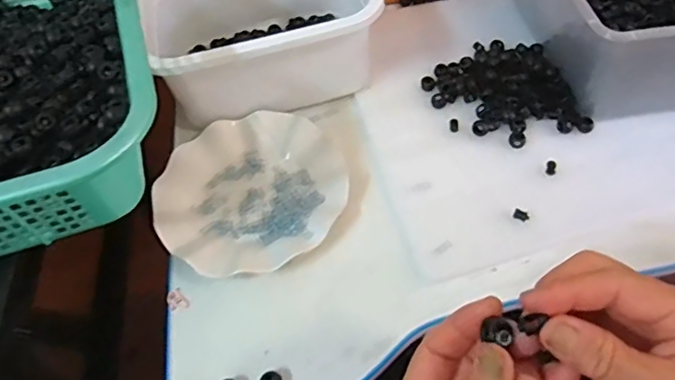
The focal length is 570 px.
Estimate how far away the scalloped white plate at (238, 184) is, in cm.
56.0
